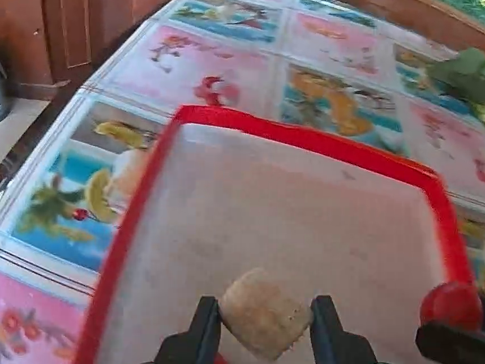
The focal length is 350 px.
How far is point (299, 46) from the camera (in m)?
0.372
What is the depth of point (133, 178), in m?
0.208
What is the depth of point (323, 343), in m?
0.097
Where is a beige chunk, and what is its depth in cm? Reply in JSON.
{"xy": [263, 314], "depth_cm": 10.9}
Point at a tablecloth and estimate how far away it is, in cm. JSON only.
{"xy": [211, 65], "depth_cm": 30.5}
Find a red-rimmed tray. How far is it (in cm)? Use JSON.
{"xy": [308, 143], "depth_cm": 23.5}
